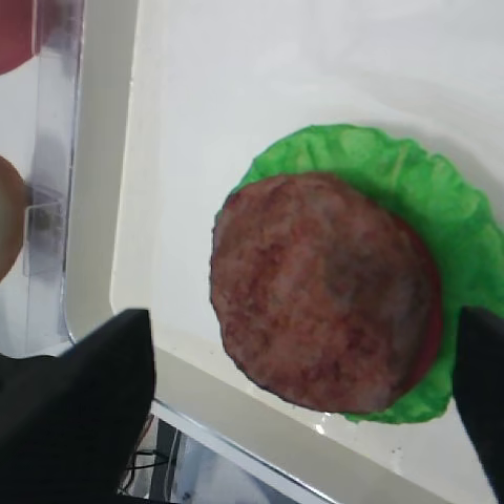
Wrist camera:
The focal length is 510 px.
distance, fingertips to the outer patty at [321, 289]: 4.2 centimeters
